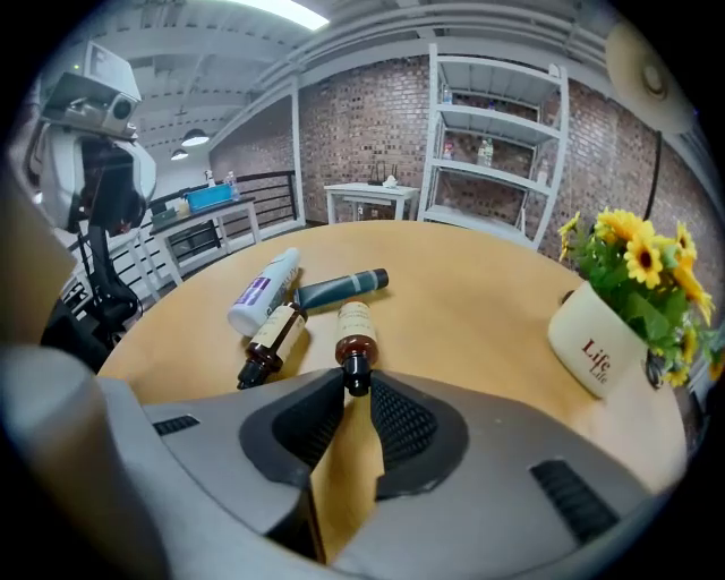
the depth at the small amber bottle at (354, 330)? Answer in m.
0.119 m.
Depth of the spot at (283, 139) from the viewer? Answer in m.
2.428 m.
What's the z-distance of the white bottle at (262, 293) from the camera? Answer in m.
0.146 m.
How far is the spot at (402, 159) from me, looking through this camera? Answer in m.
1.729 m.
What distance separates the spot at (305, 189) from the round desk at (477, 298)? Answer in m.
3.292 m.
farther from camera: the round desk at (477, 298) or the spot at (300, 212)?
The spot at (300, 212).
